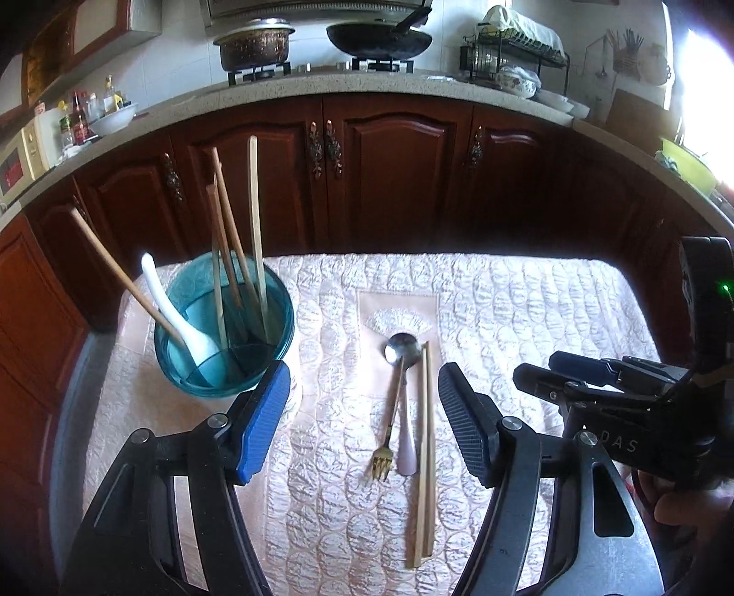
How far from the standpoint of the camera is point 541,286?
35.2 cm

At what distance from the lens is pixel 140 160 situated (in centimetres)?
51.8

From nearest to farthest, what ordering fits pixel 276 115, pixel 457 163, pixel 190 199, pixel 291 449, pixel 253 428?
1. pixel 253 428
2. pixel 291 449
3. pixel 276 115
4. pixel 190 199
5. pixel 457 163

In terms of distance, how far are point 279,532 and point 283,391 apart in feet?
0.617

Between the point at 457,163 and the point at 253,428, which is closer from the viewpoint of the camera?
the point at 253,428

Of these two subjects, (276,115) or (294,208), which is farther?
(294,208)

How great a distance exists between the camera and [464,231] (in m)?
0.886

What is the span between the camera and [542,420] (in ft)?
0.828

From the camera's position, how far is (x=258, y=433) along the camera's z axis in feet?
0.265

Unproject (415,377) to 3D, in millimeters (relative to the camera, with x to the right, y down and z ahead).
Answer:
(58, 86, 303)

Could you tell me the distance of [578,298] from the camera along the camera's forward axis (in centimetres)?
34.5

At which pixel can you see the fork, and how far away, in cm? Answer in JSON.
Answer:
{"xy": [383, 458], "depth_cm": 23.9}

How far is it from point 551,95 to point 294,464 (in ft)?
4.317

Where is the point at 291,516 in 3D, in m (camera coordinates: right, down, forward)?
(-0.065, 0.195, 0.193)

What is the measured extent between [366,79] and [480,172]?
1.429ft

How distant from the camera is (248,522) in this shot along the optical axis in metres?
0.183

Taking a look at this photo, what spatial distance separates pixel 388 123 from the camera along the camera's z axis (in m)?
0.615

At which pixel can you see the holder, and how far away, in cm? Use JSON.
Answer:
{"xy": [225, 330], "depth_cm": 23.8}

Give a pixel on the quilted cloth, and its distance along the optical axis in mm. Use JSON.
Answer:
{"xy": [528, 312], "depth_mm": 345}

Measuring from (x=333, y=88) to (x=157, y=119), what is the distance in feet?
1.467
